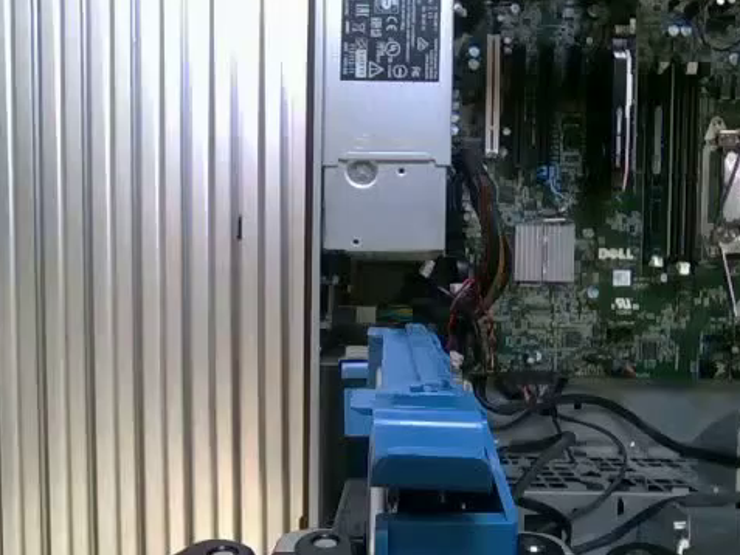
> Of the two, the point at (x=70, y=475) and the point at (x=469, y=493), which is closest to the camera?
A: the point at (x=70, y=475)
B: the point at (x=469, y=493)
B: the point at (x=469, y=493)
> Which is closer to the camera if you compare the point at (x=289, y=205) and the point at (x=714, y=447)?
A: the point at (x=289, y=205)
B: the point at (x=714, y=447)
B: the point at (x=714, y=447)
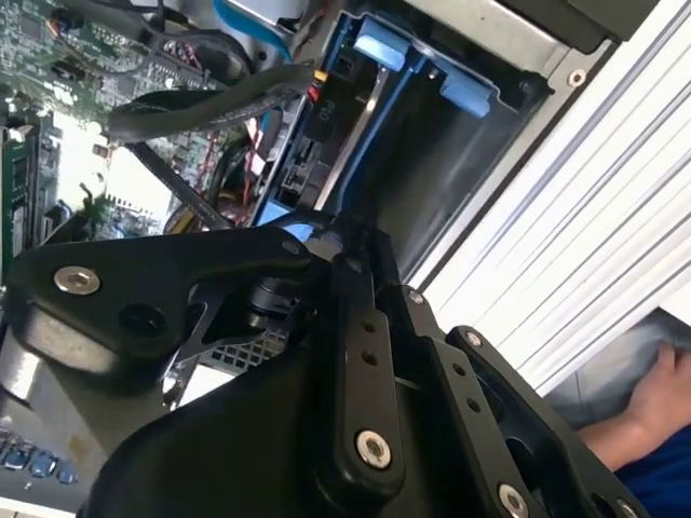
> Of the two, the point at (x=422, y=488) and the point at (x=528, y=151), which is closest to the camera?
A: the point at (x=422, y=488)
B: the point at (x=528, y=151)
A: the point at (x=422, y=488)
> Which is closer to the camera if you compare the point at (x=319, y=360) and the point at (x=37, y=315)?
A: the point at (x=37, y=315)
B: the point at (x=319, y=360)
A: the point at (x=37, y=315)
